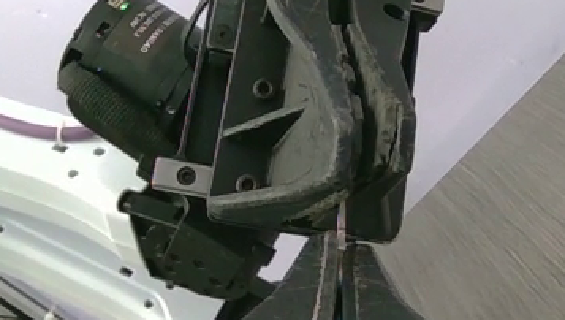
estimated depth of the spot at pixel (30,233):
17.7in
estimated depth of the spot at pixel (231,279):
13.3in
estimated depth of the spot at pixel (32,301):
30.9in
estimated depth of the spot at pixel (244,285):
13.8in
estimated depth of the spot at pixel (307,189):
5.9in
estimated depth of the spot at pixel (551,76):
25.9in
